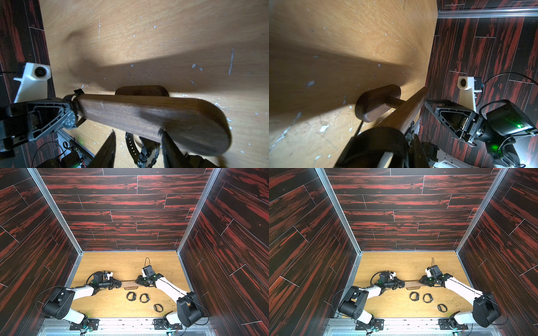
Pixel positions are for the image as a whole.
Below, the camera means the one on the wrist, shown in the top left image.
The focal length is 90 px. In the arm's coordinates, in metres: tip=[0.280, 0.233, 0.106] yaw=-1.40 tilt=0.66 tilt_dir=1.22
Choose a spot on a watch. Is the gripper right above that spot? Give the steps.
Watch: at (143, 154)
Going straight down, the gripper lands at: (144, 128)
Gap right in the picture ≈ -0.021 m
Gap up in the picture ≈ -0.077 m
Picture right, in the arm's axes = (cos(yaw), sin(yaw)) = (cos(-1.40), sin(-1.40)) = (0.170, -0.985)
Picture up, in the arm's axes = (-sin(yaw), cos(yaw)) = (0.985, 0.170)
Move = gap right × picture right + gap up × picture up = -0.021 × (0.170, -0.985) + (-0.077) × (0.985, 0.170) = (-0.079, 0.008) m
Target = tip + move = (0.280, 0.233) + (-0.079, 0.008) = (0.201, 0.241) m
Length of the move = √((-0.079)² + 0.008²) = 0.079 m
Lined up (within 0.02 m)? 0.079 ≥ 0.02, so no
